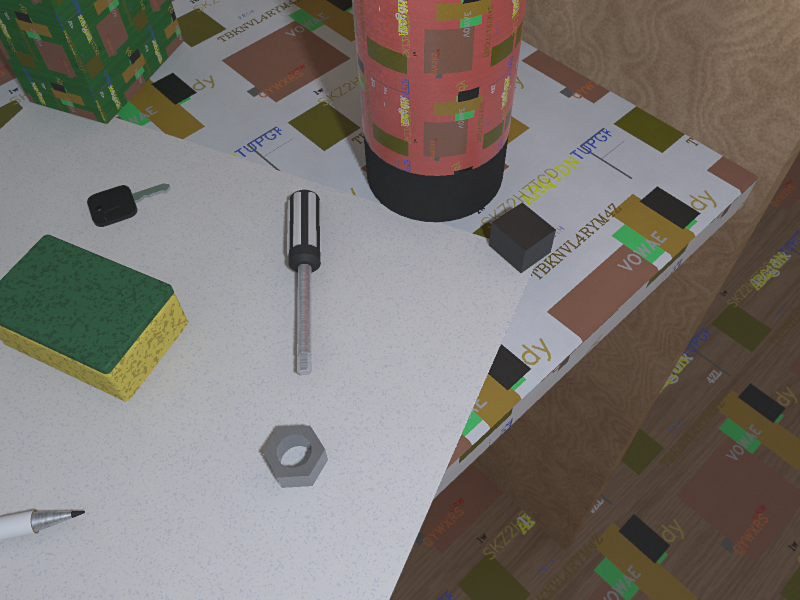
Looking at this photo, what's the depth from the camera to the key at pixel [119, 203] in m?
Around 0.455 metres
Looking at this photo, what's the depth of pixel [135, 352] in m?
Around 0.366 metres
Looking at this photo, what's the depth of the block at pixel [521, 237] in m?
Around 0.407 metres
